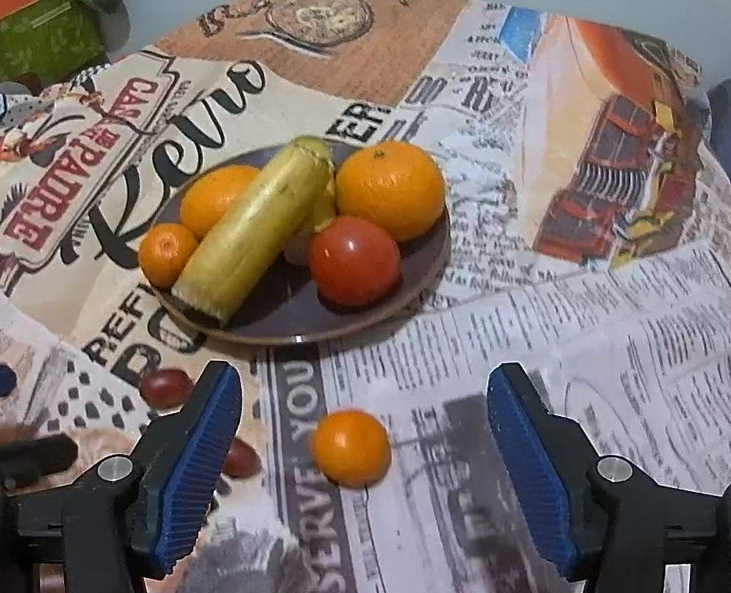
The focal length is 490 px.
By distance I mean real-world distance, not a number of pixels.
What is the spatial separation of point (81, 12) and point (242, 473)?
1.67 m

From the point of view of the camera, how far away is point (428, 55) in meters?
0.49

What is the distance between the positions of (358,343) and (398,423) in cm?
5.0

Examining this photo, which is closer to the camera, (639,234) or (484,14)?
(639,234)

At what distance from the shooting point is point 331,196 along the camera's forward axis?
28.5 centimetres

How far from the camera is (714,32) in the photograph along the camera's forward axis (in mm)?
969

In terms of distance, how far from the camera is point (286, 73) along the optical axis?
46.3 cm

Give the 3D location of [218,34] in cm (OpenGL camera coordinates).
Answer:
(-17.5, 30.8, -50.1)

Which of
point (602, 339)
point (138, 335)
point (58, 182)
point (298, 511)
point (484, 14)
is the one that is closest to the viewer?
point (298, 511)

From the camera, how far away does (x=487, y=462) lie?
216 mm

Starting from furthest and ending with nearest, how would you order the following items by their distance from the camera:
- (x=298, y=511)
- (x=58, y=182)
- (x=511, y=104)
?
1. (x=511, y=104)
2. (x=58, y=182)
3. (x=298, y=511)

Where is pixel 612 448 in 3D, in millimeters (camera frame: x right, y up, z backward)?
(121, -77, -212)

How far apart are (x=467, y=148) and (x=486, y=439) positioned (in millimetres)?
246

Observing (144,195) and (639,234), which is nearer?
(639,234)

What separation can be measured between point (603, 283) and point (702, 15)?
4.210ft

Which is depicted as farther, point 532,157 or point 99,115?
point 99,115

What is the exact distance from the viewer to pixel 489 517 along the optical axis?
197 millimetres

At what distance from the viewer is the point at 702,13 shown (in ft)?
3.09

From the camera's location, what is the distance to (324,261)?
0.813ft

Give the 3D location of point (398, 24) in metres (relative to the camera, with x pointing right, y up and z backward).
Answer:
(0.041, 0.327, -0.526)

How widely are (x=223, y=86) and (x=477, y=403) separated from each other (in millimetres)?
376

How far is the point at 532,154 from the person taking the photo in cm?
37.4

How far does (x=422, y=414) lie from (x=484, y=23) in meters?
0.49
